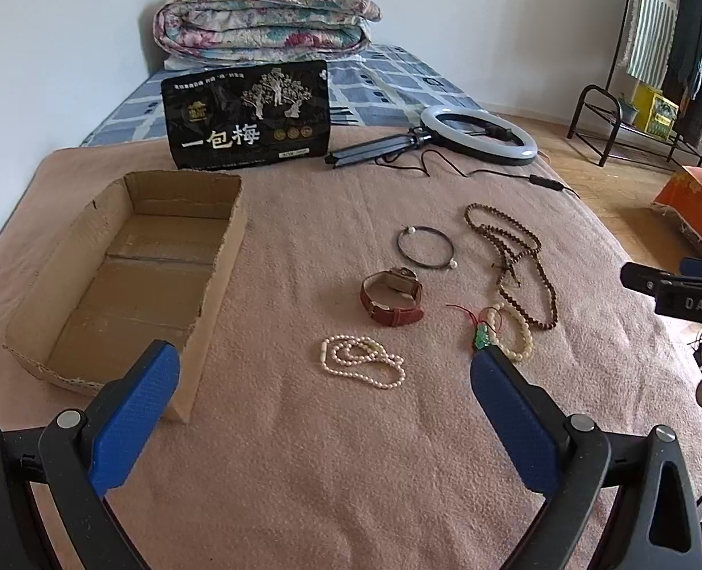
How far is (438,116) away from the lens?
0.684 meters

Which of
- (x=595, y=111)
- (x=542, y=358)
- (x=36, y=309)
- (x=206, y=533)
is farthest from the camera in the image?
(x=595, y=111)

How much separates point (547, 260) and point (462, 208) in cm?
13.9

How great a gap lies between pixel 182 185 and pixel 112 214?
9.4 centimetres

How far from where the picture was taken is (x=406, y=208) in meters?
0.447

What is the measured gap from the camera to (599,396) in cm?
27.8

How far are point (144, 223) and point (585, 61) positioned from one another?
7.932ft

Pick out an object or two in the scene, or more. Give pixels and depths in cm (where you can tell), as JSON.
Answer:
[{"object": "white pearl necklace", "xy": [362, 362]}, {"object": "red-strap watch", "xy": [391, 298], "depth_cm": 34.4}, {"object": "open cardboard box", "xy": [132, 280], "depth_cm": 31.2}, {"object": "folded quilt", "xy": [266, 17], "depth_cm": 84.6}, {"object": "black snack bag", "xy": [252, 114], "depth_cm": 43.4}, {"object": "long brown bead necklace", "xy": [514, 260]}]

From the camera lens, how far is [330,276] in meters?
0.354

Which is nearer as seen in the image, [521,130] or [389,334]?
[389,334]

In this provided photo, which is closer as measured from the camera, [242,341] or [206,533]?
[206,533]

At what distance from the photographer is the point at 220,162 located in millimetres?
458

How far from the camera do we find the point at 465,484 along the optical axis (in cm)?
22.8

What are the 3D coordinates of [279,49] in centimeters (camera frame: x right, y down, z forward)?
(-22.2, -75.7, 93.9)

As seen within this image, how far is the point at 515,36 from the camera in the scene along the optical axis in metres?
1.392

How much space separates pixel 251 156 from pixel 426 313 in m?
0.331

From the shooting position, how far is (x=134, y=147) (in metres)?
0.487

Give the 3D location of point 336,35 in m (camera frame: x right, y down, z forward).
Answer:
(-0.031, -0.818, 0.949)
